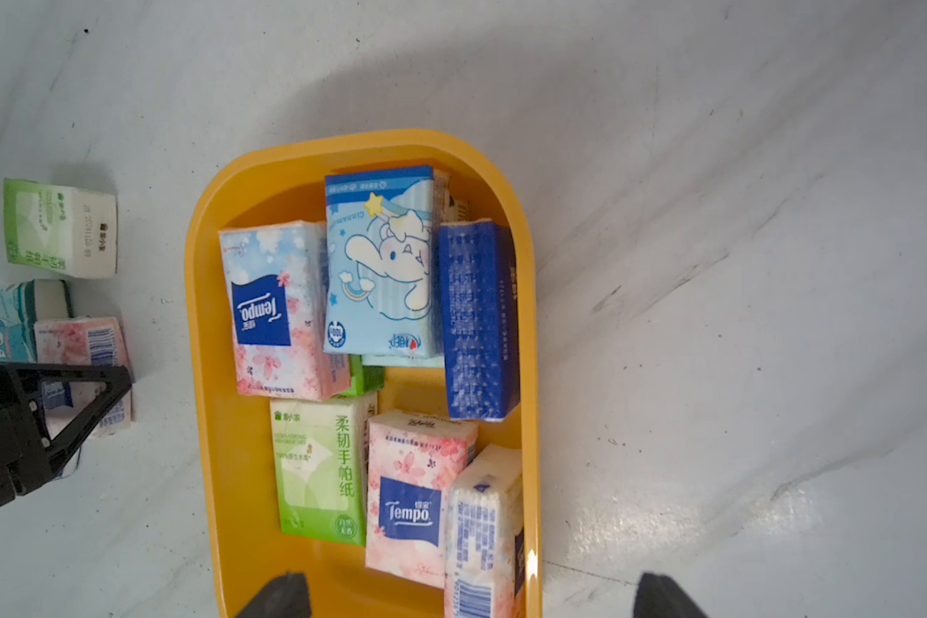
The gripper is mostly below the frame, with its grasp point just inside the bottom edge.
what sideways move puts the gripper in line with the cartoon elephant at [401, 258]?
[A] 3 cm right
[B] 3 cm left
B
How far is it, along the gripper's heading, from the fingertips to the boxed green packet at [315, 430]?
[A] 14 cm
[B] 4 cm
[C] 9 cm
[D] 6 cm
A
Where's the boxed green packet at [315, 430] relative to the claw, left or right?
[A] right
[B] left
B
What is the remaining forward travel for the fingers to reach the cartoon elephant at [401, 258]?
[A] 24 cm
[B] 12 cm
[C] 46 cm
[D] 6 cm
B
in gripper-cam coordinates, is the cartoon elephant at [401, 258] an up move or a down move?
[A] up
[B] down
A
